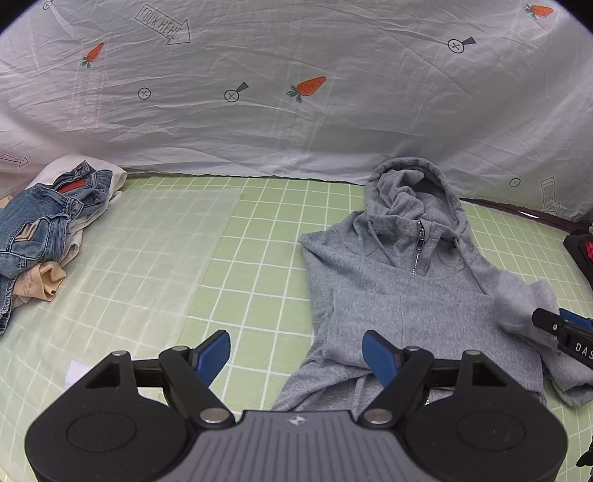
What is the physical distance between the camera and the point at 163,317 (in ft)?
0.975

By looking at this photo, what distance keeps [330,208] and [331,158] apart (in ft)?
0.419

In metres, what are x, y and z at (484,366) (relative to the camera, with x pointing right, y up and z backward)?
(0.067, -0.034, -0.077)

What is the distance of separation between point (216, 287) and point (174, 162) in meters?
0.352

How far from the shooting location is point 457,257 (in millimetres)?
348

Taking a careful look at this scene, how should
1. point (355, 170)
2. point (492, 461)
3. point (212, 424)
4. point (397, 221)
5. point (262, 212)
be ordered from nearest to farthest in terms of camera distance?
point (492, 461)
point (212, 424)
point (397, 221)
point (262, 212)
point (355, 170)

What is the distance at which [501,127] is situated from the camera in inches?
14.14

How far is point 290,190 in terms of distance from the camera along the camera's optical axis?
18.90 inches

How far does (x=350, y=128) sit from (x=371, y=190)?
4.79 inches

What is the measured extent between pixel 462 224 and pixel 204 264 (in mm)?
390

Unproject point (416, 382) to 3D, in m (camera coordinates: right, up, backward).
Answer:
(0.037, -0.035, -0.075)

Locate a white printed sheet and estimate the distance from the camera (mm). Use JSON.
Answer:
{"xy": [297, 93], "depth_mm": 418}

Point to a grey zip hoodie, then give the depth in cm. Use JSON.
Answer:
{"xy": [400, 289], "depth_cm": 32.2}

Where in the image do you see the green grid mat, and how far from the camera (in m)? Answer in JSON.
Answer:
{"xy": [259, 260], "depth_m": 0.363}

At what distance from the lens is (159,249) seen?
37.6cm

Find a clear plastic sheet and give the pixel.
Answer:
(148, 241)

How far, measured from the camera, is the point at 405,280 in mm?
328

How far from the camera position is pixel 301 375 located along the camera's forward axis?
0.237m

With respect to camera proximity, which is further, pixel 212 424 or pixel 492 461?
pixel 212 424

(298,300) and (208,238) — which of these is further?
(208,238)

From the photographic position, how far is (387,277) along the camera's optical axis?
331 mm
